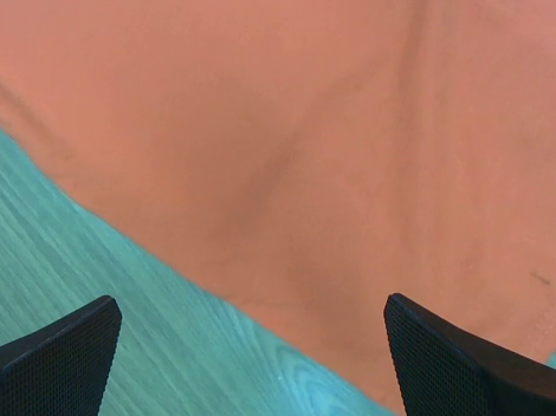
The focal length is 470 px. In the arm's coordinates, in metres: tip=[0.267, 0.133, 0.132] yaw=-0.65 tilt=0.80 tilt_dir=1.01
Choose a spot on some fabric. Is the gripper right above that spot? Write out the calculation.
Fabric: pixel (328, 137)
Where the gripper would land: (277, 264)
Gap right in the picture ≈ 0.029 m
Gap up in the picture ≈ 0.069 m
Picture right, in the arm's axes = (cos(yaw), sin(yaw)) = (cos(-0.65), sin(-0.65)) = (0.796, -0.605)
Picture up, in the arm's axes = (-sin(yaw), cos(yaw)) = (0.605, 0.796)
Move = gap right × picture right + gap up × picture up = 0.029 × (0.796, -0.605) + 0.069 × (0.605, 0.796) = (0.065, 0.037) m
New position = tip + move = (0.267, 0.133) + (0.065, 0.037) = (0.332, 0.170) m
Length of the move = √(0.065² + 0.037²) = 0.075 m
Lined up (within 0.02 m)? 0.075 ≥ 0.02, so no
